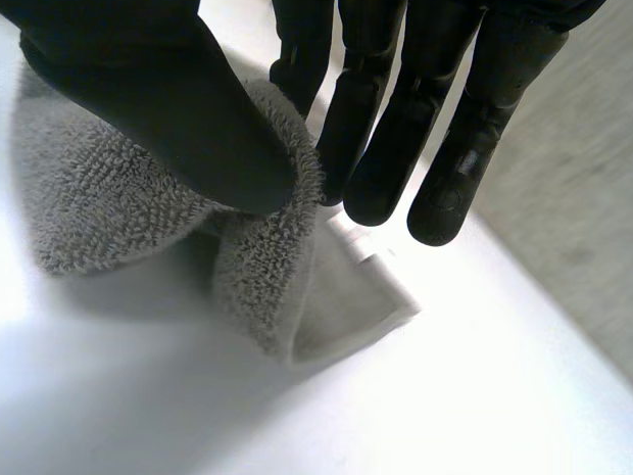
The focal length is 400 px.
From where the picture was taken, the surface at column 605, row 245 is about 553 mm away.
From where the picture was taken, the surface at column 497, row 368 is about 351 mm away.
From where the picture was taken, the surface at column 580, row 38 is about 550 mm away.
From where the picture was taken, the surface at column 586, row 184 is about 561 mm away.
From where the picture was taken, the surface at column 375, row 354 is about 266 mm away.
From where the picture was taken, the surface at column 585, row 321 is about 576 mm away.
